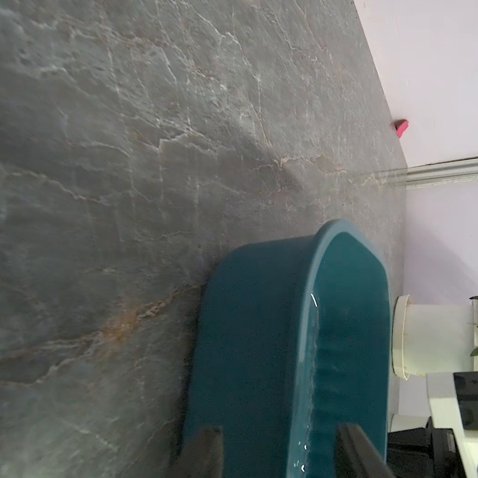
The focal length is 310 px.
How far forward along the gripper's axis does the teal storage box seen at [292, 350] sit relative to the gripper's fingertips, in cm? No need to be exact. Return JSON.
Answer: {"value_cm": 3}
